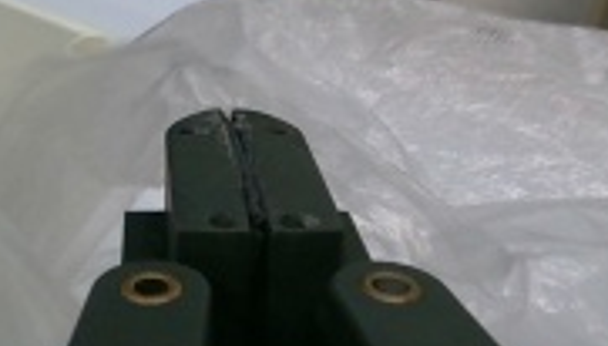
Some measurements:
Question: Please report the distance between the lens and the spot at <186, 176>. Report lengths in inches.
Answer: 3.5 in

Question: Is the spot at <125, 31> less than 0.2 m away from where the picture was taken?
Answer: no

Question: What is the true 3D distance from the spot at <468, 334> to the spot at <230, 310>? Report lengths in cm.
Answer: 2.5 cm

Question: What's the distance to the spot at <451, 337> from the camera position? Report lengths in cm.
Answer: 6.9 cm

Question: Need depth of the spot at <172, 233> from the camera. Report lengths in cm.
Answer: 8.0 cm

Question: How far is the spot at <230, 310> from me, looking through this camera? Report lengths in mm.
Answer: 81 mm

